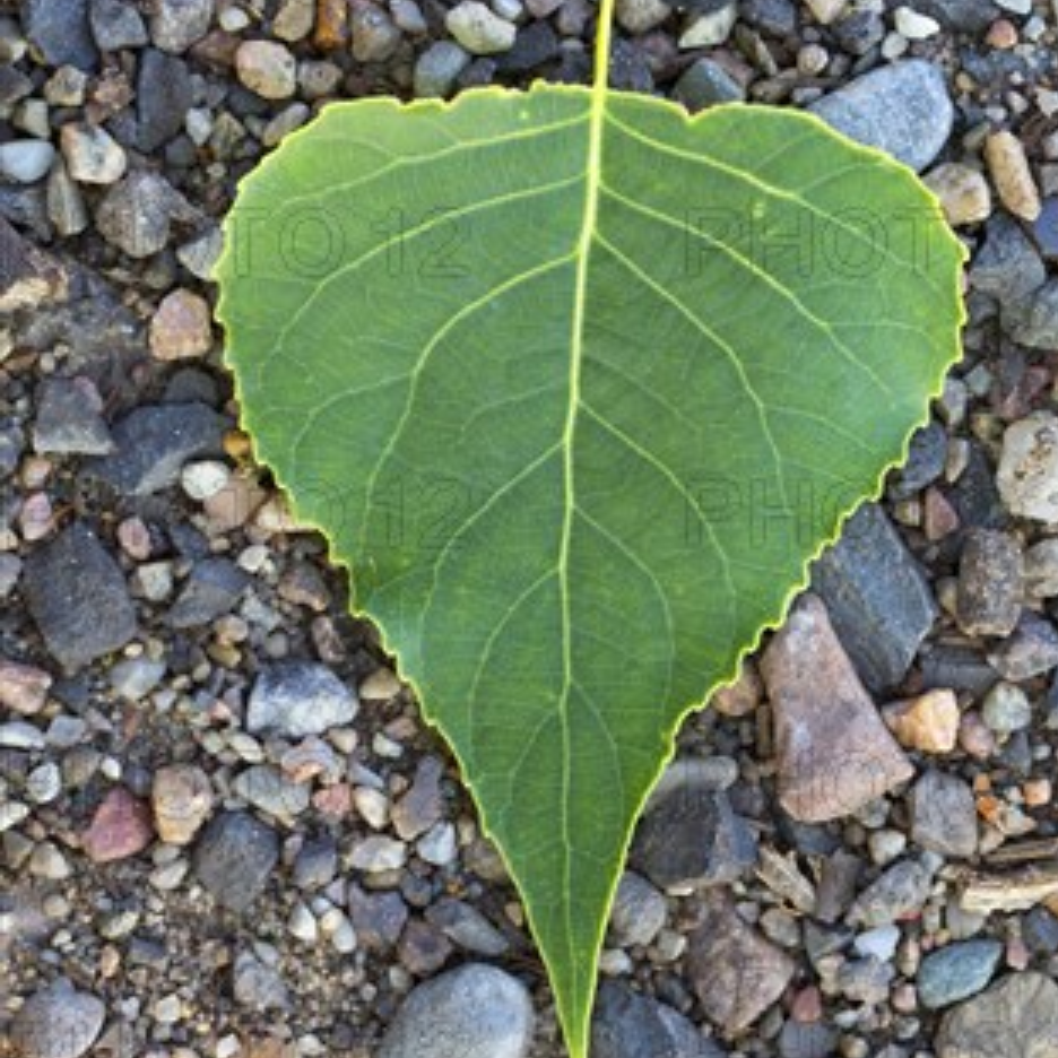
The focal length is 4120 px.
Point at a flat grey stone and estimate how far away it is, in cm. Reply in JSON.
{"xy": [449, 1056], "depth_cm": 37.0}
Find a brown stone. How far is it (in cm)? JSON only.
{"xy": [825, 723], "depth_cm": 37.6}
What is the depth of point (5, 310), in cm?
37.0
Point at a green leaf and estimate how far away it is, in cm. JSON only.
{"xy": [584, 401], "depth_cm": 36.3}
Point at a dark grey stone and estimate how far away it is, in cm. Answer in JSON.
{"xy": [876, 598], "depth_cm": 37.8}
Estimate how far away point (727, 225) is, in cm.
36.6
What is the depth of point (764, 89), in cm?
37.9
